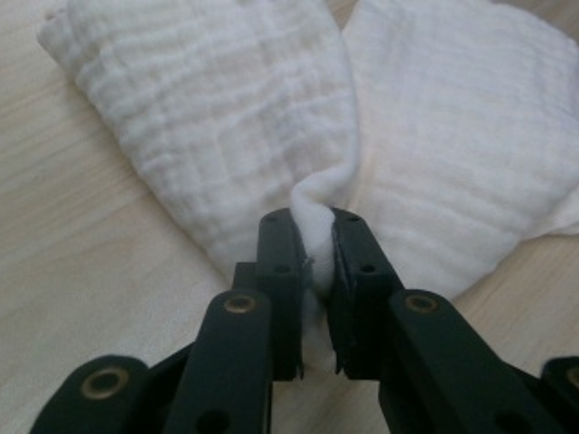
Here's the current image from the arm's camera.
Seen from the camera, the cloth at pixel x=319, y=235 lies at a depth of 0.09 metres.
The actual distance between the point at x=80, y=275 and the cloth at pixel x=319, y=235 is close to 0.08 metres.
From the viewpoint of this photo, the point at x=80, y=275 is 0.11 metres away.
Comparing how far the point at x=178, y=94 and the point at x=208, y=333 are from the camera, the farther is the point at x=178, y=94.
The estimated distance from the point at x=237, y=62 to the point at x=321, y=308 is 0.06 metres.
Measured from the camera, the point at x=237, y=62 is 0.10 metres away.
